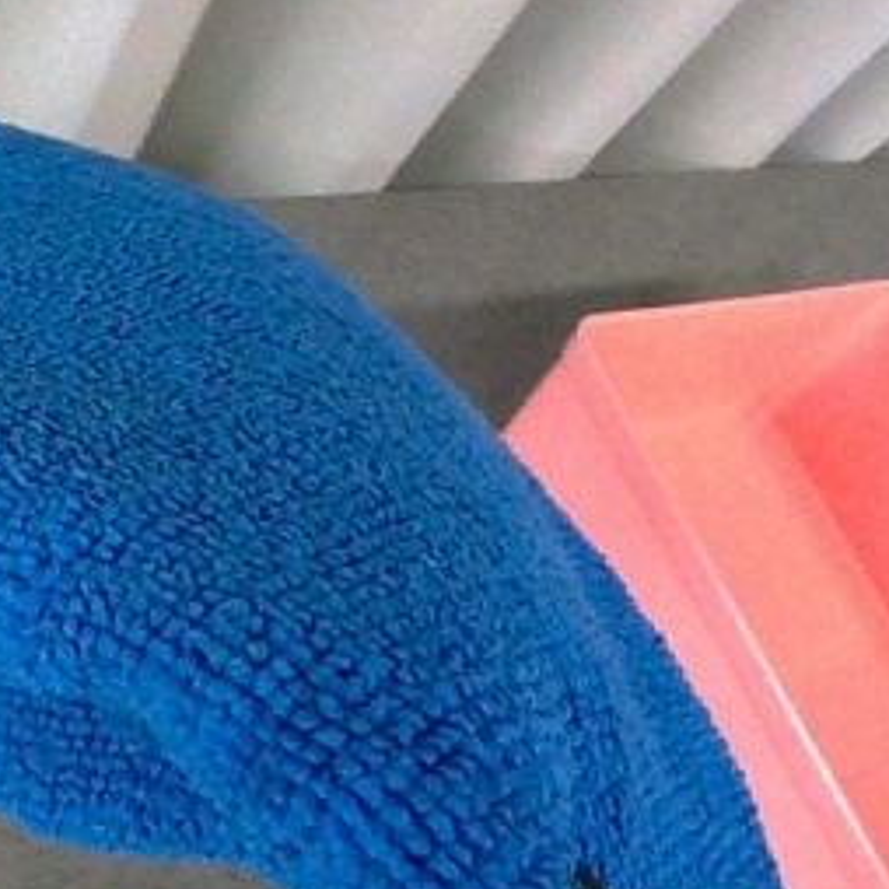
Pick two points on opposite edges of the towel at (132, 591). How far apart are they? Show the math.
True span: about 6.7 cm
Opposite edges: (28, 821), (290, 244)
Apparent span = sqrt((290 - 28)^2 + (821 - 244)^2) = 634 px
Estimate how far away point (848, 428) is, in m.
0.691
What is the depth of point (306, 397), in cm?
12.3
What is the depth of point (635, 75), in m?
0.678
